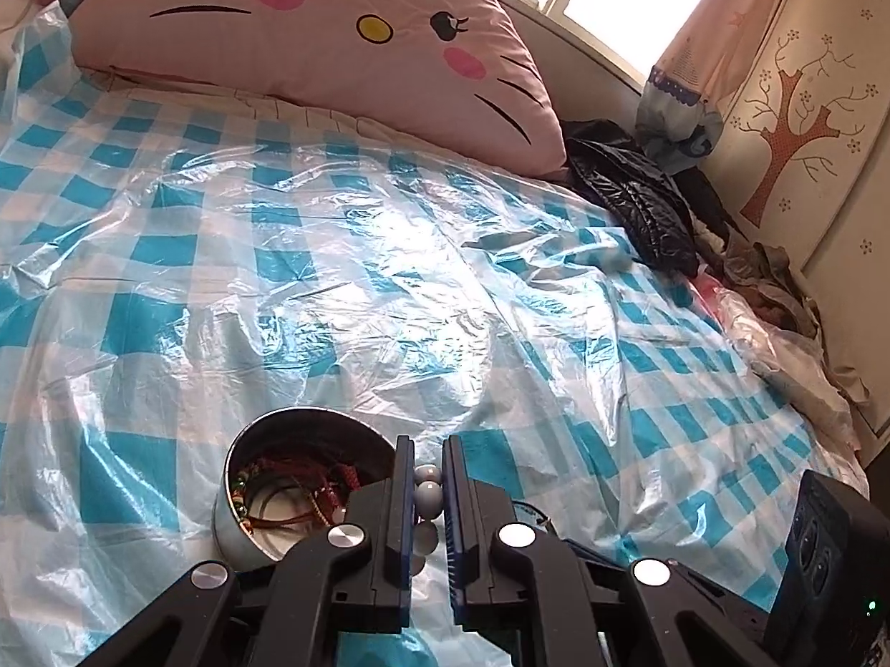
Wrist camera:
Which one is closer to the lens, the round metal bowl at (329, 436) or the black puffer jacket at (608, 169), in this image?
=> The round metal bowl.
